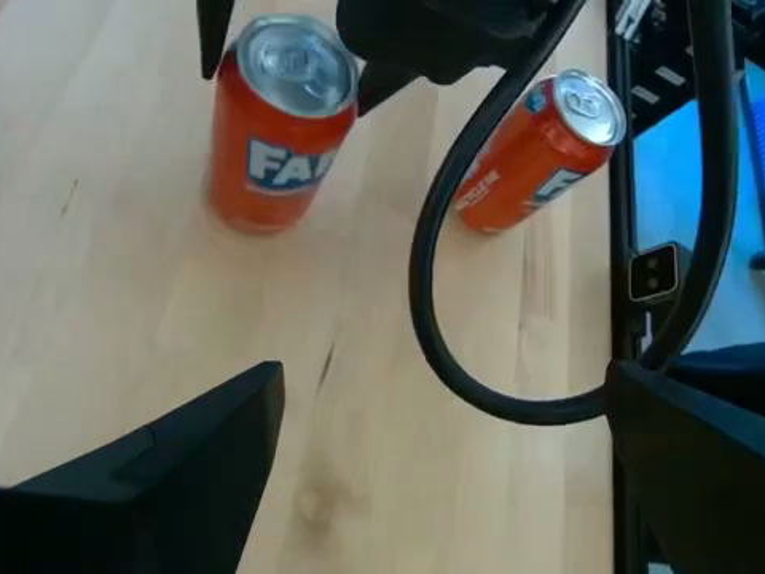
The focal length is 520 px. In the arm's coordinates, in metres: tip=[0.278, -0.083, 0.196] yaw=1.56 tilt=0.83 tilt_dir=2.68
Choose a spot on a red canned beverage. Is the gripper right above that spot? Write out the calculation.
Red canned beverage: pixel (558, 134)
Where the gripper would land: (250, 454)
Offset right in the picture ≈ 0.133 m
Offset up in the picture ≈ 0.170 m
Picture right, in the arm's axes = (cos(yaw), sin(yaw)) = (cos(1.56), sin(1.56)) = (0.011, 1.000)
Picture up, in the arm's axes = (-sin(yaw), cos(yaw)) = (-1.000, 0.011)
Move = offset right · picture right + offset up · picture up = 0.133 · (0.011, 1.000) + 0.170 · (-1.000, 0.011) = (-0.169, 0.135) m
Goal = tip + move = (0.278, -0.083) + (-0.169, 0.135) = (0.109, 0.052) m
Length of the move = √((-0.169)² + 0.135²) = 0.216 m
Lined up (within 0.02 m)? 0.216 ≥ 0.02, so no
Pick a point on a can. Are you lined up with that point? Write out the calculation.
Can: pixel (286, 70)
Where the gripper would land: (250, 454)
Offset right in the picture ≈ -0.024 m (as if seen from straight overhead; perspective puts the point's pixel right of the landing spot)
Offset up in the picture ≈ 0.151 m
Picture right, in the arm's axes = (cos(yaw), sin(yaw)) = (cos(1.56), sin(1.56)) = (0.011, 1.000)
Picture up, in the arm's axes = (-sin(yaw), cos(yaw)) = (-1.000, 0.011)
Move = offset right · picture right + offset up · picture up = -0.024 · (0.011, 1.000) + 0.151 · (-1.000, 0.011) = (-0.151, -0.022) m
Goal = tip + move = (0.278, -0.083) + (-0.151, -0.022) = (0.127, -0.105) m
Length of the move = √((-0.151)² + (-0.022)²) = 0.153 m
Lined up (within 0.02 m)? 0.153 ≥ 0.02, so no
